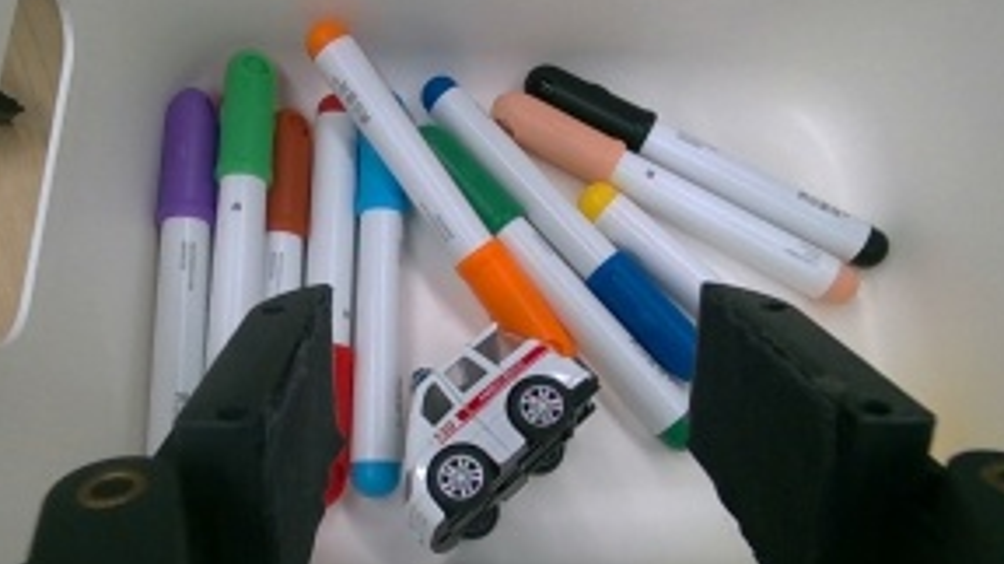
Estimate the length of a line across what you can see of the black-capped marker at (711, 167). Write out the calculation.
True span ~ 13.4 cm
Edge pixels: (532, 75), (883, 255)
Apparent span = sqrt((883 - 532)**2 + (255 - 75)**2) = 394 px
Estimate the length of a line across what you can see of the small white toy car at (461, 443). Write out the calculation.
True span ~ 5.9 cm
Edge pixels: (405, 500), (554, 352)
Apparent span = sqrt((554 - 405)**2 + (500 - 352)**2) = 210 px
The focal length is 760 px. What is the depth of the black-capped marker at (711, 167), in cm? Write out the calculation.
Depth = focal length * true span / apparent span = 760 * 13.4 / 394 = 25.8 cm
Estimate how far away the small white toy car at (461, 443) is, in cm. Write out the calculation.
Depth = focal length * true span / apparent span = 760 * 5.9 / 210 = 21.4 cm
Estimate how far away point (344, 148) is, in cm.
25.2
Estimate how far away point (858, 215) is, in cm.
26.8
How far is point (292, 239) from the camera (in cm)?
23.8
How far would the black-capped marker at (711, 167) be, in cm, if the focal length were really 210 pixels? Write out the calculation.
Depth = focal length * true span / apparent span = 210 * 13.4 / 394 = 7.1 cm
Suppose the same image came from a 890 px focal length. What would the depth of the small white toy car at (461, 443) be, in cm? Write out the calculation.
Depth = focal length * true span / apparent span = 890 * 5.9 / 210 = 25.0 cm
